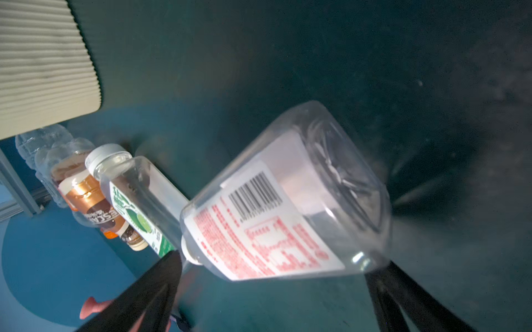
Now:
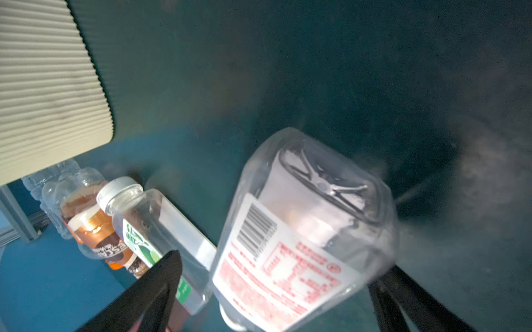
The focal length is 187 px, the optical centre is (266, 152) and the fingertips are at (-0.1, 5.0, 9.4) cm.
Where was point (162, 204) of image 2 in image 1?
[150, 172]
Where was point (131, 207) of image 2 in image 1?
[118, 171]
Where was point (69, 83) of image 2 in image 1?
[52, 41]
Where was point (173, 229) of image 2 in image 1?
[158, 192]
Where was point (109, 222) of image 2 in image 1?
[99, 187]
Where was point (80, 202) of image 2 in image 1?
[70, 168]
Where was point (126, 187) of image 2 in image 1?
[114, 153]
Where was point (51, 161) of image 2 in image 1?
[39, 122]
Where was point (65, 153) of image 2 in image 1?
[52, 115]
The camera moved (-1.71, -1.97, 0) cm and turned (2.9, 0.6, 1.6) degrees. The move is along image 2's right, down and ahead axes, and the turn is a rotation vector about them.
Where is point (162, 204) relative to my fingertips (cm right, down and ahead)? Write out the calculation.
Same point in image 1: (150, 172)
Lens distortion: small, but non-square pixels can throw off triangulation
Estimated depth ≈ 20.1 cm
Right of the camera ≈ -11.3 cm
Down from the camera ≈ 5.3 cm
From the fingertips = (right, down, depth) - fingertips = (-11.3, 5.3, 20.1) - (-0.1, 5.0, 9.4) = (-11.2, 0.3, 10.7) cm
Would closing now pinch that exact spot? no
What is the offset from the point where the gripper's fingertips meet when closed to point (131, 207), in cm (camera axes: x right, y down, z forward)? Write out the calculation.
Same point in image 1: (118, 171)
Lens distortion: small, but non-square pixels can throw off triangulation
Estimated depth ≈ 19.1 cm
Right of the camera ≈ -13.9 cm
Down from the camera ≈ 5.2 cm
From the fingertips = (right, down, depth) - fingertips = (-13.9, 5.2, 19.1) - (-0.1, 5.0, 9.4) = (-13.8, 0.2, 9.7) cm
Would closing now pinch that exact spot? no
